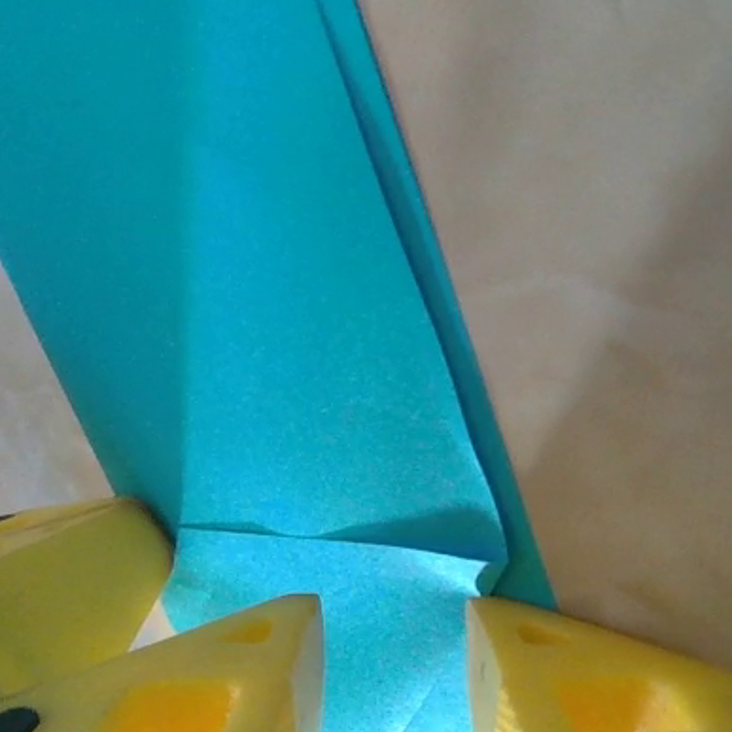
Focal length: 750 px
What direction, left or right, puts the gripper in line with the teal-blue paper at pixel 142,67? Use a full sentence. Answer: Relative to the end effector, the teal-blue paper at pixel 142,67 falls on the left.
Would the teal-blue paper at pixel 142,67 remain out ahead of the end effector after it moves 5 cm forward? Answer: no
